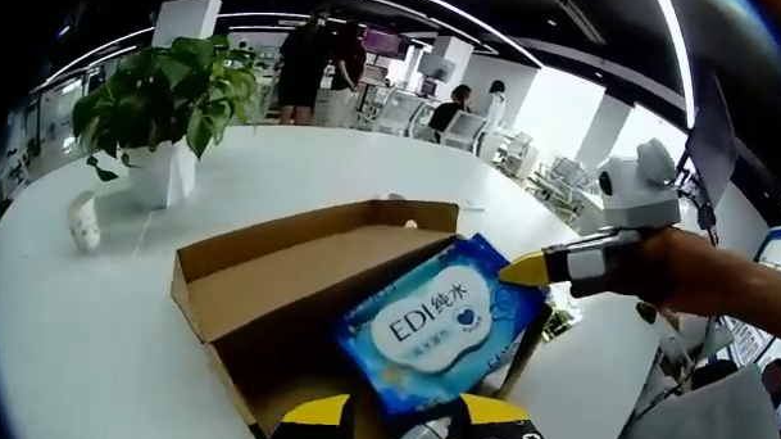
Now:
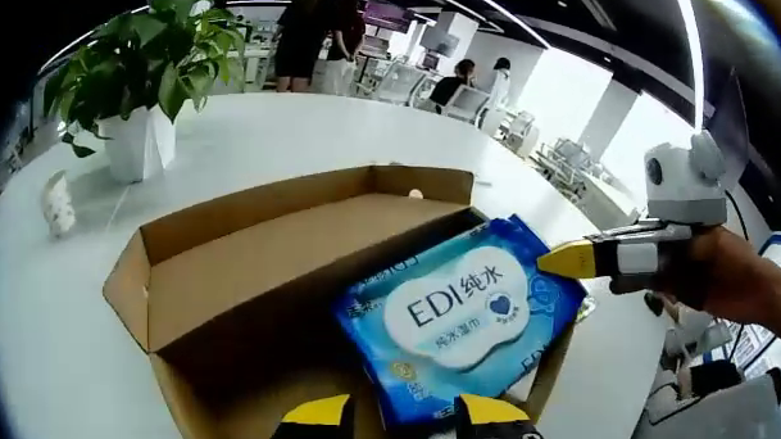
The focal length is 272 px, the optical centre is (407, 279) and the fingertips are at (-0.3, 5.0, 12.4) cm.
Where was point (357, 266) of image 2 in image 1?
[350, 291]
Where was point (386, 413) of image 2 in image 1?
[380, 408]
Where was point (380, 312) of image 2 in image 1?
[369, 332]
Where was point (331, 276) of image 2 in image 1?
[330, 301]
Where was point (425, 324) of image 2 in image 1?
[404, 338]
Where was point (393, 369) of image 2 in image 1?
[381, 375]
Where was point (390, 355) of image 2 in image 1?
[379, 365]
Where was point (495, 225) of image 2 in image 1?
[460, 246]
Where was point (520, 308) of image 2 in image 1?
[482, 318]
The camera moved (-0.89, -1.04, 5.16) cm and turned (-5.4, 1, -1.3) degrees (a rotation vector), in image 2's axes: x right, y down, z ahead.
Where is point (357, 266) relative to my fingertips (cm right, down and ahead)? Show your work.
Match in image 1: (350, 291)
Lens distortion: too large to triangulate
Estimated depth ~ 18.3 cm
Right of the camera = (x - centre x) * depth / focal length = (357 - 407) * 18.3 / 272 = -3.4 cm
Down from the camera = (y - centre y) * depth / focal length = (266 - 279) * 18.3 / 272 = -0.9 cm
From the fingertips = (right, down, depth) - fingertips = (-3.4, -0.9, 18.3) - (-0.3, 5.0, 12.4) = (-3.1, -5.9, 5.9) cm
Would closing now pinch that exact spot? no
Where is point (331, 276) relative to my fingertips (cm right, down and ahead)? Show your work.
Match in image 1: (330, 301)
Lens distortion: small
Without the rotation = (330, 301) rotated by (5.4, -1, 1.3) degrees = (325, 274)
Disparity in x = 325 - 331 = -6 px, too small to triangulate
Estimated depth ~ 16.8 cm
Right of the camera = (x - centre x) * depth / focal length = (331 - 407) * 16.8 / 272 = -4.7 cm
Down from the camera = (y - centre y) * depth / focal length = (276 - 279) * 16.8 / 272 = -0.2 cm
From the fingertips = (right, down, depth) - fingertips = (-4.7, -0.2, 16.8) - (-0.3, 5.0, 12.4) = (-4.4, -5.2, 4.4) cm
Would closing now pinch that exact spot? no
